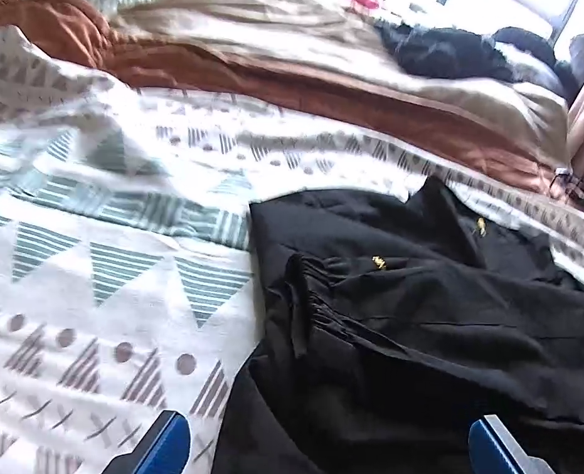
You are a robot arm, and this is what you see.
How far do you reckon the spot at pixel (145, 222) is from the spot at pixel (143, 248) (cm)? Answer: 3.9 cm
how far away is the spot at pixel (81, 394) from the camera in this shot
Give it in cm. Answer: 19.5 cm
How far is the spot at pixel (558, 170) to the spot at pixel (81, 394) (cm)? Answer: 107.2 cm
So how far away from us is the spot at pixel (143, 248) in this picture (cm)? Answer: 31.2 cm
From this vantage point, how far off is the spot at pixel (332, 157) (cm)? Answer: 53.6 cm
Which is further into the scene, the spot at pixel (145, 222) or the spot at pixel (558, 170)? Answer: the spot at pixel (558, 170)
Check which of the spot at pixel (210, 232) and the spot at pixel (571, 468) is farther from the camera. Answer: the spot at pixel (210, 232)
